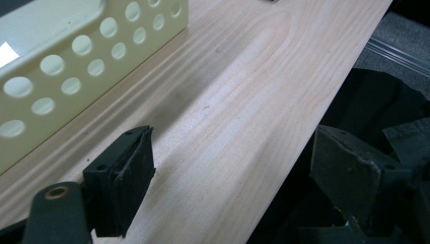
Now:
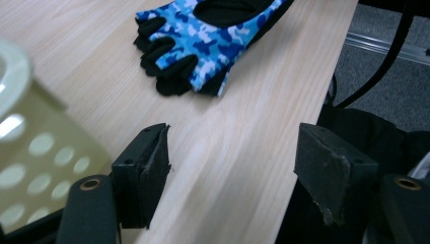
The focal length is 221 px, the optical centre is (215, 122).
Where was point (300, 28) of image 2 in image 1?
out of view
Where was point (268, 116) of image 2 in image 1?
[327, 25]
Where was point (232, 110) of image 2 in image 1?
[296, 15]
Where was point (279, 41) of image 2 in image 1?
out of view
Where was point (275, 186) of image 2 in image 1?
[329, 73]
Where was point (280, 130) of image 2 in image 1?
[336, 37]
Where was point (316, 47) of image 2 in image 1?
out of view
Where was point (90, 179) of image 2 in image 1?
on the gripper
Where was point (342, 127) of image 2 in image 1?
[371, 82]
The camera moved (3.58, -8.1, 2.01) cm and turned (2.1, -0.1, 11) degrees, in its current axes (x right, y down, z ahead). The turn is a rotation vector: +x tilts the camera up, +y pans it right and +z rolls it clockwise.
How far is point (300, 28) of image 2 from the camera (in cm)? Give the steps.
Same point in image 1: out of view, so can't triangulate
Estimated depth ≈ 19.6 cm
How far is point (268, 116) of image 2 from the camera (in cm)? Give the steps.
Same point in image 1: (327, 25)
Lens distortion: small
With the camera's turn undone = (327, 25) rotated by (-2.1, 0.1, -11) degrees = (306, 15)
Disparity in y = 15 − 116 = -101 px
Pixels from centre = 15 − 122 = -107 px
Depth = (focal length × move down − pixels from centre × move ahead) ÷ disparity = (221 × (-8.1) − (-107) × 2.01) ÷ (-101) = (-1790.1 − (-215.07)) ÷ (-101) = -1575.03 ÷ (-101) = 15.6 cm
